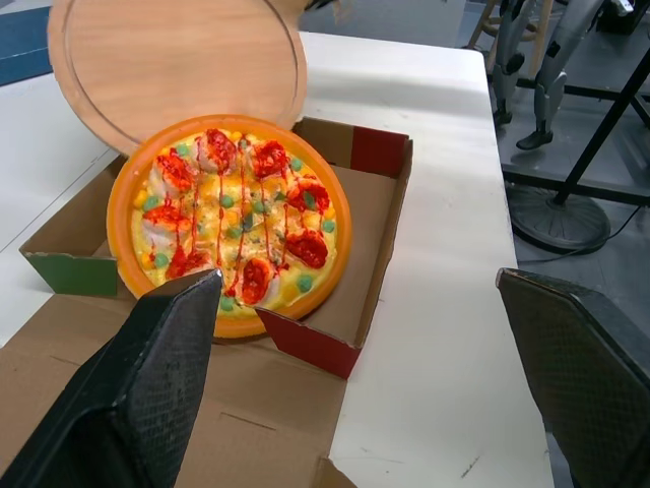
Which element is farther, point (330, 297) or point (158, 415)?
point (330, 297)

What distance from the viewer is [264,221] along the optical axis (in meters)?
0.28

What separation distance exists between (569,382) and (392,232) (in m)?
0.21

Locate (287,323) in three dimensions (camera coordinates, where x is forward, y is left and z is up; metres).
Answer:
(0.223, 0.021, -0.044)

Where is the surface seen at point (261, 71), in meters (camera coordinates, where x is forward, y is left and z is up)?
(0.349, 0.057, 0.152)

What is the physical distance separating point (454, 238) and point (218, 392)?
222mm

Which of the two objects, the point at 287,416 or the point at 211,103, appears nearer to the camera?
the point at 287,416

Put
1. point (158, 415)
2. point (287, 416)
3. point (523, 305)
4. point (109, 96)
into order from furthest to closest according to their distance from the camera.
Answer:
point (109, 96), point (287, 416), point (523, 305), point (158, 415)

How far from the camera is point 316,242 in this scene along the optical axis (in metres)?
0.28

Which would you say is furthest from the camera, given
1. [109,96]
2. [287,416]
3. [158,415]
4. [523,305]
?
[109,96]

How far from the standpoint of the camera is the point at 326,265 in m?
0.28

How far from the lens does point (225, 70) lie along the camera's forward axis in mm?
341

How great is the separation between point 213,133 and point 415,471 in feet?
0.85

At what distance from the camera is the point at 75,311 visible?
10.74 inches

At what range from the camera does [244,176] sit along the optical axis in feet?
0.96

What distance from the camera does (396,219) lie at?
0.28 meters

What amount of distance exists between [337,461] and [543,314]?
17.3cm

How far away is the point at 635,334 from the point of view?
0.06 meters

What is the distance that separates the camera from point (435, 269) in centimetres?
31.3

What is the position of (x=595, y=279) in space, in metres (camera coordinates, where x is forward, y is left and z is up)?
(1.039, -0.707, -0.090)

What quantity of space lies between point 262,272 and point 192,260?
4.7cm

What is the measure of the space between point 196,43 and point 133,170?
0.13 metres

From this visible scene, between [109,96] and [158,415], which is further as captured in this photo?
[109,96]
